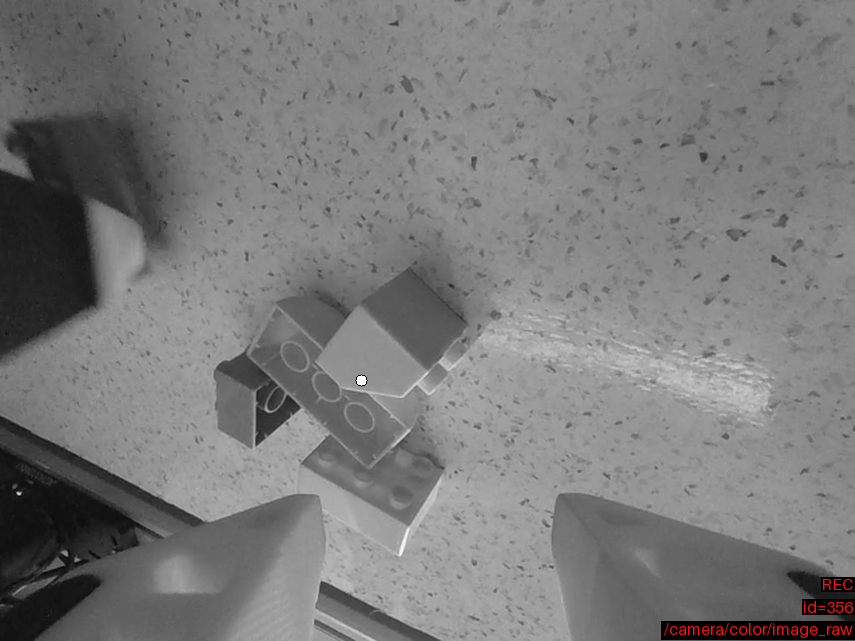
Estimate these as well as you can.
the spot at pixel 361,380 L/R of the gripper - Left.
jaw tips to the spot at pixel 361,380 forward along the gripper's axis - 71 mm.
